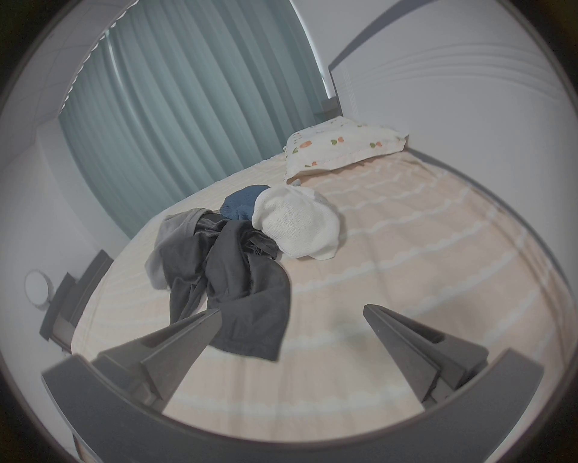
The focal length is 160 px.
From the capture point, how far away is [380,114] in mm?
457

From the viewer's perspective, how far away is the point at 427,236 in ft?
0.667

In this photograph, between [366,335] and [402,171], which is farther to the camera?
[402,171]

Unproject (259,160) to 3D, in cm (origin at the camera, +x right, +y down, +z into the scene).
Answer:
(-26.3, -65.8, 135.5)

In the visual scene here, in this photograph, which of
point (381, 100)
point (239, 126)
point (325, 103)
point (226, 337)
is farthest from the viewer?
point (239, 126)

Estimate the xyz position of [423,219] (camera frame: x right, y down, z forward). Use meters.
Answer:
(0.246, -0.022, 0.229)

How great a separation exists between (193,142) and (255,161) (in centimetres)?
63.4

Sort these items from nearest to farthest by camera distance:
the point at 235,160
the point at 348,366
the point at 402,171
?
the point at 348,366 → the point at 402,171 → the point at 235,160

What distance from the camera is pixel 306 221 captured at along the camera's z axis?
0.792ft

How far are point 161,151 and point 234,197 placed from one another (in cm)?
160.5

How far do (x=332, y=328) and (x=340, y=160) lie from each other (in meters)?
0.459

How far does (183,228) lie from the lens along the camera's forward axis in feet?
1.061

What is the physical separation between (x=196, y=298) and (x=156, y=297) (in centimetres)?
20.0

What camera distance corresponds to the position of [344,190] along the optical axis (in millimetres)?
382

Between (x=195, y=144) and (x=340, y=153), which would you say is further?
(x=195, y=144)

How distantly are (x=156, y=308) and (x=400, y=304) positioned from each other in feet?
1.694

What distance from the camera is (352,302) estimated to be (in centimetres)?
18.6

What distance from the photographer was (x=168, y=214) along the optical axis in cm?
104.8

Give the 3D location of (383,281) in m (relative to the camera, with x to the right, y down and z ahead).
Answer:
(0.131, 0.068, 0.188)

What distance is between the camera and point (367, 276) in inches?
8.00

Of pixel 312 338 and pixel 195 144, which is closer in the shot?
pixel 312 338

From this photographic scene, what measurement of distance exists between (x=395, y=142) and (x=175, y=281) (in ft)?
2.399

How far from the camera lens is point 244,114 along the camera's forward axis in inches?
42.87
